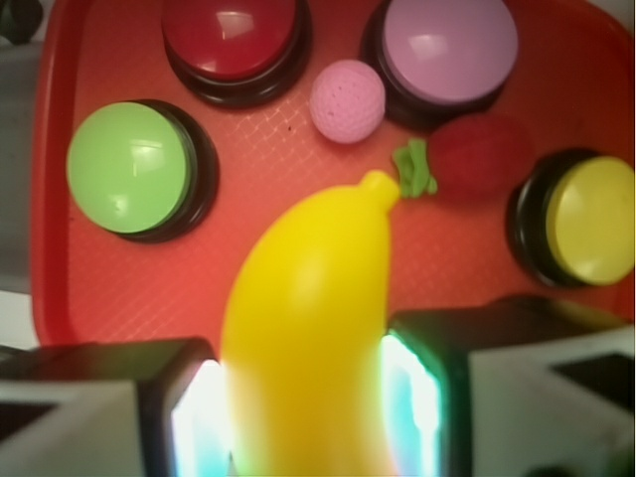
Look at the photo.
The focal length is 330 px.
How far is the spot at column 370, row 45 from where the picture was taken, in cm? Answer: Approximately 17.1 centimetres.
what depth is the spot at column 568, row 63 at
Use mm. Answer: The camera is 184 millimetres from the spot at column 568, row 63.
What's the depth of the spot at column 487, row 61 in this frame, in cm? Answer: Roughly 15.5 centimetres from the viewpoint.
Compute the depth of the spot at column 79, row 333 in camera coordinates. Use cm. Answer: Estimated at 21.9 centimetres.
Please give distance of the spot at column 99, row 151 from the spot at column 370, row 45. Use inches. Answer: I get 6.1 inches.
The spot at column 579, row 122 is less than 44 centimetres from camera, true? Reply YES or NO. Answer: YES
